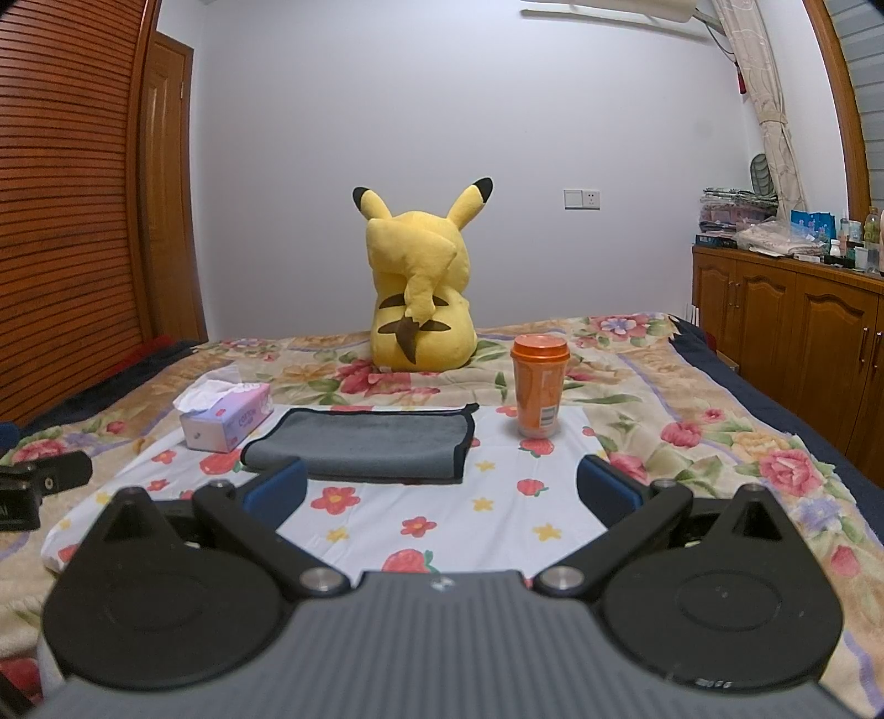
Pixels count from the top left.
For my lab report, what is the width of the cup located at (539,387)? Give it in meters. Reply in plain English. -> The cup located at (539,387) is roughly 0.067 meters across.
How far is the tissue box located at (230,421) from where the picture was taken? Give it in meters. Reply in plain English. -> From where the picture was taken, the tissue box located at (230,421) is about 0.546 meters away.
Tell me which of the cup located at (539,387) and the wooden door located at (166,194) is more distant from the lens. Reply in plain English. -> Of the cup located at (539,387) and the wooden door located at (166,194), the camera is farther from the wooden door.
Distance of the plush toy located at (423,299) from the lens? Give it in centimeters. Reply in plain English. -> The plush toy located at (423,299) sits 83.7 centimeters from the camera.
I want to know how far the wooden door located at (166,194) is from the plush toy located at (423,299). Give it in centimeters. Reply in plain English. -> Going straight from the wooden door located at (166,194) to the plush toy located at (423,299) covers 169.3 centimeters.
